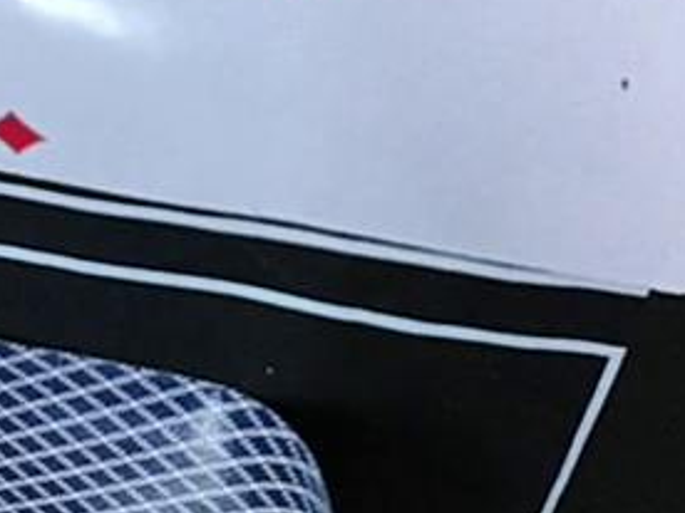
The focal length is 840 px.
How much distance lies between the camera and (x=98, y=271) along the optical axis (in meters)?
0.08

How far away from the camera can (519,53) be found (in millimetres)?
68

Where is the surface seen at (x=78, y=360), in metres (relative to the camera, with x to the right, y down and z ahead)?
(-0.028, 0.011, 0.087)

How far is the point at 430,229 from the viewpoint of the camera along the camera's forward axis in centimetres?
7.7

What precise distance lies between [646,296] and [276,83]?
42mm

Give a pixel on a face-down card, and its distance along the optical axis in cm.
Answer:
[58,509], 9.7 cm

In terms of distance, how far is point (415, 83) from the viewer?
0.229 ft

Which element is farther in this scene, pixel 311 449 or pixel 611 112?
pixel 311 449

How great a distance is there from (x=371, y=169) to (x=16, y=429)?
52 mm

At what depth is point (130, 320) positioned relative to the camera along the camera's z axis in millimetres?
85

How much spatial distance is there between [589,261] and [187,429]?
45 mm

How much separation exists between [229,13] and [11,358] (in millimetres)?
46

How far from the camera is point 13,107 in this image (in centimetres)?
7.2

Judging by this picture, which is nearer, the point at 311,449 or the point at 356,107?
the point at 356,107

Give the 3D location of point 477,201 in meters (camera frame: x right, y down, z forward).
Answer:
(0.012, -0.005, 0.075)

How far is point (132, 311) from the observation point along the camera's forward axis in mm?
84

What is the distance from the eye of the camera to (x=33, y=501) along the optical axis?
97mm
